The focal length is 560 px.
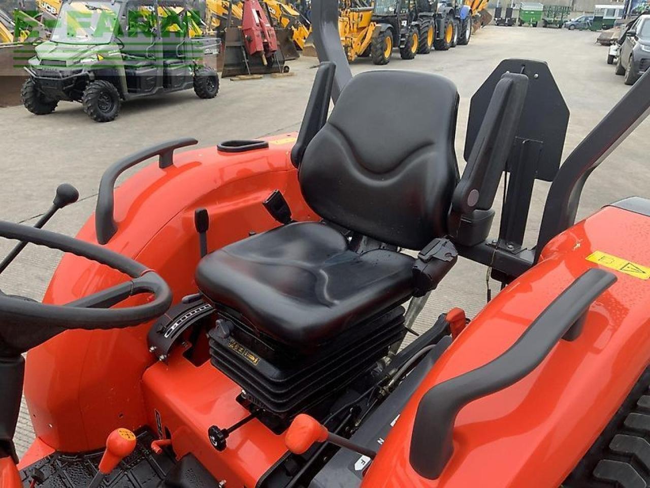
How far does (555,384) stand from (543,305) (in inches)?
7.4

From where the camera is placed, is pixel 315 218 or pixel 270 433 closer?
pixel 270 433

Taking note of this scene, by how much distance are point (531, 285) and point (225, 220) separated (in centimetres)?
103

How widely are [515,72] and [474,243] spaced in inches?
19.3

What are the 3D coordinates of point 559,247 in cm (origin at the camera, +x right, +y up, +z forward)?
(51, -1, 122)

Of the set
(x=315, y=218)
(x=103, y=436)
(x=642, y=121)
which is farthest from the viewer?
(x=315, y=218)

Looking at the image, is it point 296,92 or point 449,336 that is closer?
point 449,336

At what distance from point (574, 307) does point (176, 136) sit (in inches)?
235

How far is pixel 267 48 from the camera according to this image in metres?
10.2

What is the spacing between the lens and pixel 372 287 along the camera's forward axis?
1.45 metres

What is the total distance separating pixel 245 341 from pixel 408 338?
126 cm

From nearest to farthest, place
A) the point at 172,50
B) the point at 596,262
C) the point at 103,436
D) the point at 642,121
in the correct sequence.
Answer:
the point at 596,262, the point at 642,121, the point at 103,436, the point at 172,50

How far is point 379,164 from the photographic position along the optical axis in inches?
67.6

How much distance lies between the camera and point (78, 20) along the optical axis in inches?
283

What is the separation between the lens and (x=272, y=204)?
182 cm

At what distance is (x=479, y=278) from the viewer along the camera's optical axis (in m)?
3.22

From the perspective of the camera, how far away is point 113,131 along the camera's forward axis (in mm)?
6512

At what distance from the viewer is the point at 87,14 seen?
7.20 m

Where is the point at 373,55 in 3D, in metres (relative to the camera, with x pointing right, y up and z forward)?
(1.04, 4.02, 11.94)

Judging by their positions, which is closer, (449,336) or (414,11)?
(449,336)

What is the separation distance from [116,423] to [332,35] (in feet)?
4.93

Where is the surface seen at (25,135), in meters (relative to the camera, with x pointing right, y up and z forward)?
(-3.44, 1.24, 6.41)

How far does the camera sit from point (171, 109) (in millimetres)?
7816
